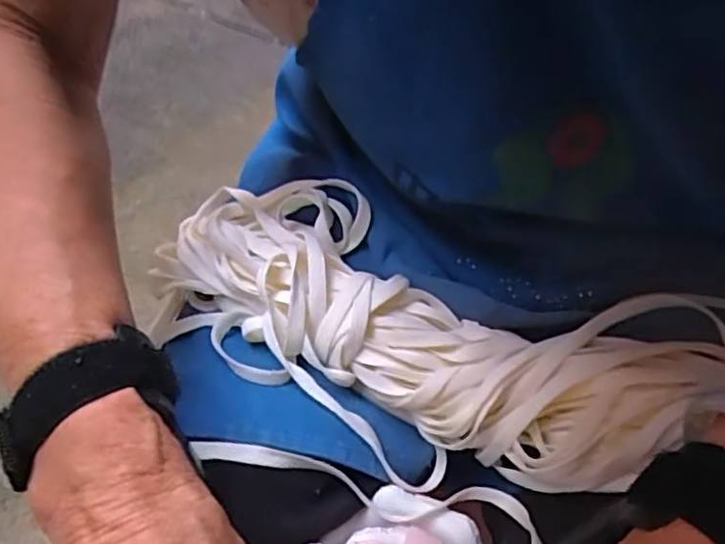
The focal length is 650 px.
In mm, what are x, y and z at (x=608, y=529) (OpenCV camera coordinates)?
(88, 91, 226)

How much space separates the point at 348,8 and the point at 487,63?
0.062 metres

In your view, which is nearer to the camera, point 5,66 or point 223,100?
point 5,66

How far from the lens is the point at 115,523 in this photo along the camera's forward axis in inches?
8.03

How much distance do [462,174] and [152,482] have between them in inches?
7.13

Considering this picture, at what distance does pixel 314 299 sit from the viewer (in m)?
0.322

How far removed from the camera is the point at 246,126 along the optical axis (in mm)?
1156

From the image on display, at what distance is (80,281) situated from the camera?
9.54 inches

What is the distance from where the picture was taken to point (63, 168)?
0.260 meters

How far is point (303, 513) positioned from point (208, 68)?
42.93 inches

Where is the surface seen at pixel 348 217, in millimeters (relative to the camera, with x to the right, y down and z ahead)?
(-8, -30, 364)

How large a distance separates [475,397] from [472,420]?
11 mm

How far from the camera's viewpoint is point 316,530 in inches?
12.04

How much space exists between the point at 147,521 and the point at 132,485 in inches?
0.49

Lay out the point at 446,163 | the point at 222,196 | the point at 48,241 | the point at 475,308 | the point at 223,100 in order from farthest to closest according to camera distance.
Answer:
1. the point at 223,100
2. the point at 222,196
3. the point at 475,308
4. the point at 446,163
5. the point at 48,241

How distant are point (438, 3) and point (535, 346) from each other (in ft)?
0.553

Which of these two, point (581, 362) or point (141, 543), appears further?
point (581, 362)

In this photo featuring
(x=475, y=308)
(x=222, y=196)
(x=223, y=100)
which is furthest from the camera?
(x=223, y=100)

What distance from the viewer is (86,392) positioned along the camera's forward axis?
0.217 meters

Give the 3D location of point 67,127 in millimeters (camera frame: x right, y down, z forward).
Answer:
(-118, -58, 269)

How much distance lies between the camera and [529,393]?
312 mm

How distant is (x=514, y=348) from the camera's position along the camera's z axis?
1.050 ft

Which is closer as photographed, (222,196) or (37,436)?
(37,436)
